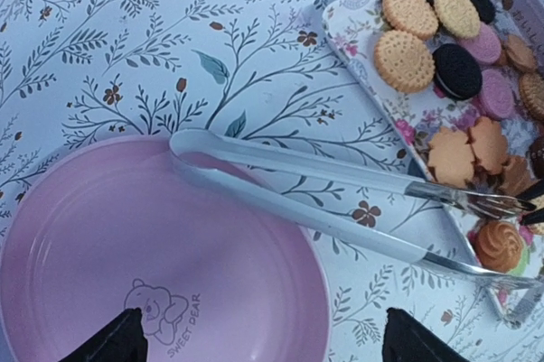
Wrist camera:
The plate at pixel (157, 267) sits 9.4 cm from the gripper's fingertips.
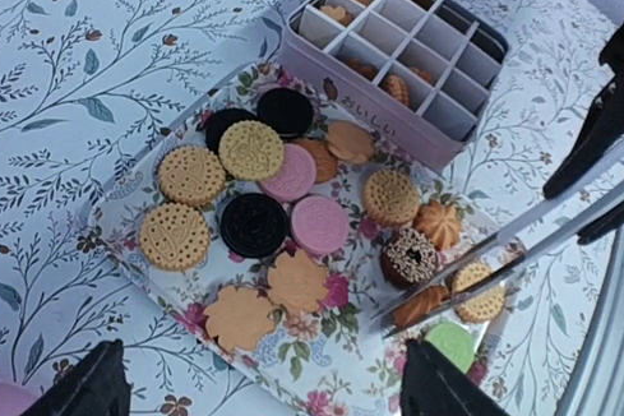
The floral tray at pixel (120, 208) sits 22.6 cm from the gripper's fingertips.
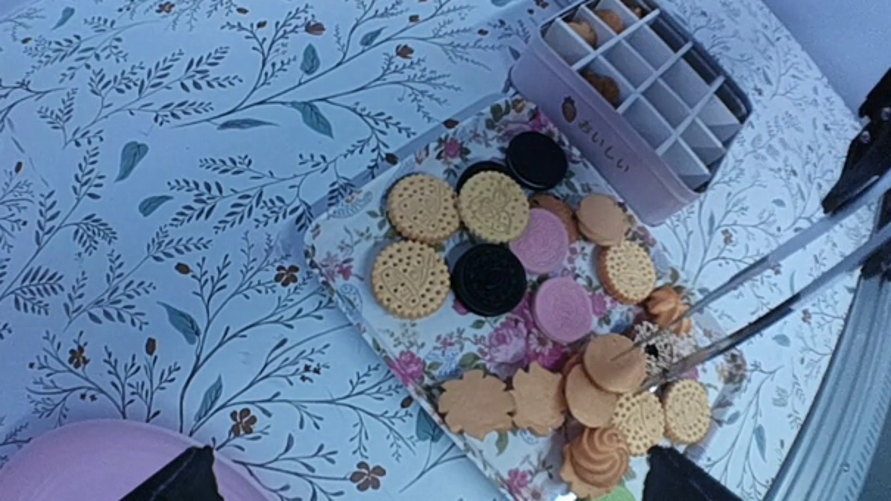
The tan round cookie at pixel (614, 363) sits 23.7 cm from the gripper's fingertips.
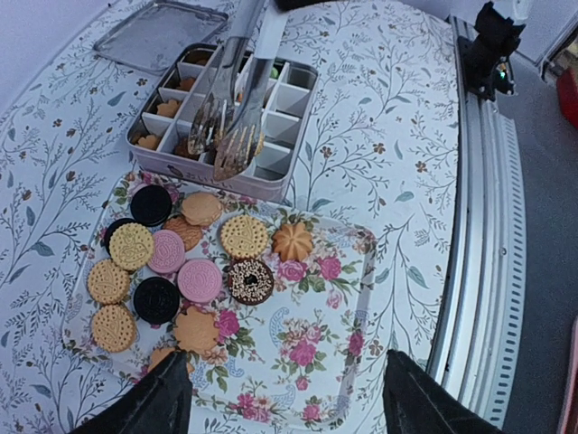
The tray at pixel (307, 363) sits 20.3 cm from the gripper's fingertips.
